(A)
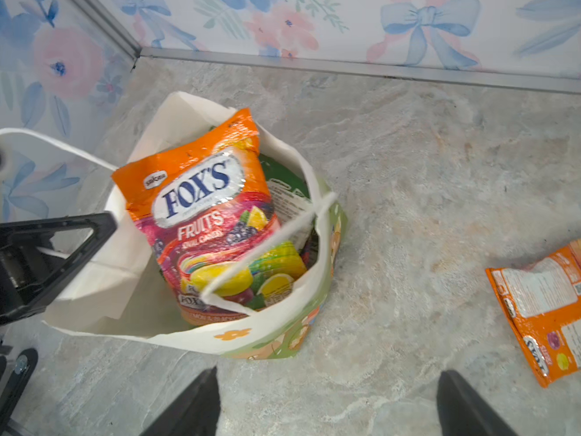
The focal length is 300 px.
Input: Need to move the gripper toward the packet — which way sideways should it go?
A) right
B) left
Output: A)
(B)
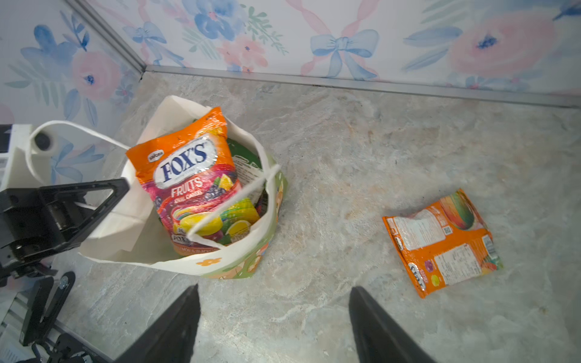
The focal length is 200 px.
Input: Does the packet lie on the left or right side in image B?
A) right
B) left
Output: A)
